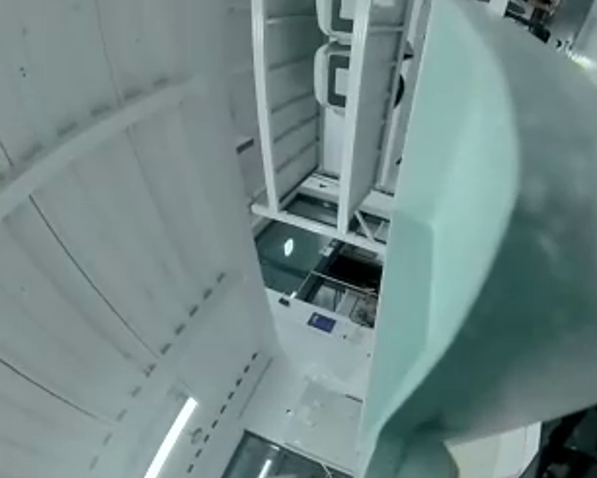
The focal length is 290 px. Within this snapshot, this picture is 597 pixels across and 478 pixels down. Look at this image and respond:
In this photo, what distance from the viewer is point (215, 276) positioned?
3.121 m

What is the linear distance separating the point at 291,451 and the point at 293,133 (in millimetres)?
4027

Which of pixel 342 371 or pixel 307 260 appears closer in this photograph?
pixel 342 371

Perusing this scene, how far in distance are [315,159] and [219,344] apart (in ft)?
7.970

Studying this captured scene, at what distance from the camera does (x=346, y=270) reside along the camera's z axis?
5.604 metres

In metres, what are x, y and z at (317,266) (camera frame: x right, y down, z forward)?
(0.340, 0.503, 5.707)

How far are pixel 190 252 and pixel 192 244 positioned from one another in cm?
7.1

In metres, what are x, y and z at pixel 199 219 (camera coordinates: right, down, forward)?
(-0.859, -0.190, 2.735)

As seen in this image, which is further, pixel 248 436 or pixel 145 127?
pixel 248 436

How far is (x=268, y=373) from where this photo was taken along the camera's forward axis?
4.298 meters

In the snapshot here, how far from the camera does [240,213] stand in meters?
2.861

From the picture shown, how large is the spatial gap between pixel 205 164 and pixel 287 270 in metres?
3.471

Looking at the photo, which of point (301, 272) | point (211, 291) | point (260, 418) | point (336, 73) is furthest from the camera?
point (301, 272)

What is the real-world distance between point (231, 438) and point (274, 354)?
1442mm

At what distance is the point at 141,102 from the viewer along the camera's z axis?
171.3cm

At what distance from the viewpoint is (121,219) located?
2.043 metres

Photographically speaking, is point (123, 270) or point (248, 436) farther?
point (248, 436)

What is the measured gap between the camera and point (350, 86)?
1151 mm

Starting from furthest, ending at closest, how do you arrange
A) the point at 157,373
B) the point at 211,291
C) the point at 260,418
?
1. the point at 260,418
2. the point at 211,291
3. the point at 157,373

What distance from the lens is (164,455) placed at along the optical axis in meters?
2.234

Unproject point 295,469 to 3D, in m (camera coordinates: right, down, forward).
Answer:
(-0.207, 3.185, 3.414)

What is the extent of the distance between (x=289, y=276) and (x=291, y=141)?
13.588ft

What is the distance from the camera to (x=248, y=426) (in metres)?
3.858
